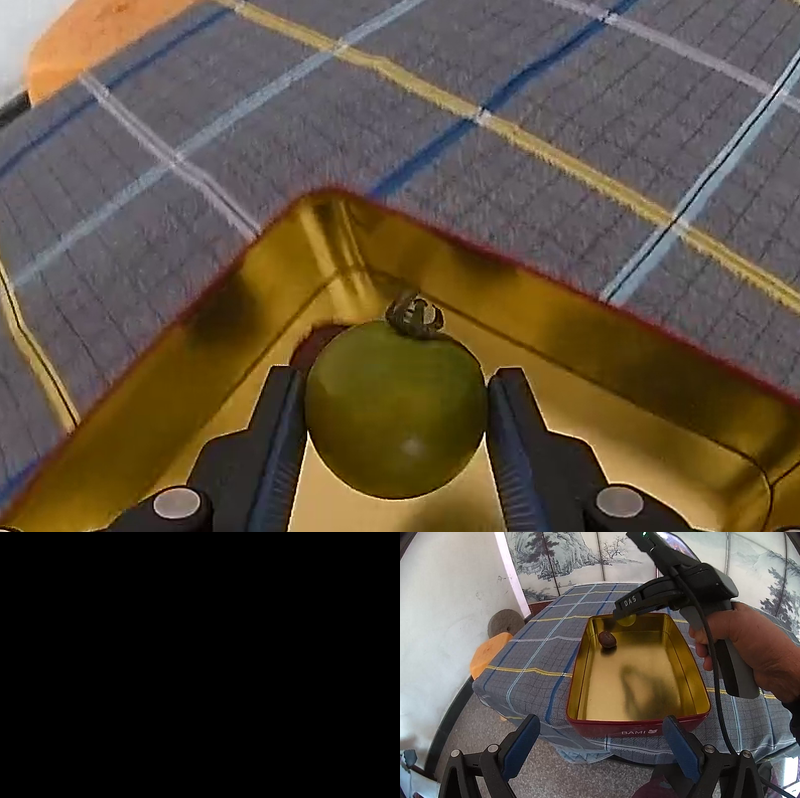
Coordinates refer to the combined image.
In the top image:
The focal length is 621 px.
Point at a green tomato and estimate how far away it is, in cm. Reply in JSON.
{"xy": [397, 409], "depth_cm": 10.2}
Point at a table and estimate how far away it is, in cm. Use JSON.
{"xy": [599, 27], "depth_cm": 30.9}
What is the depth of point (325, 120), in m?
0.294
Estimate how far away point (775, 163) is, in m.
0.231
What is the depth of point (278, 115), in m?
0.304
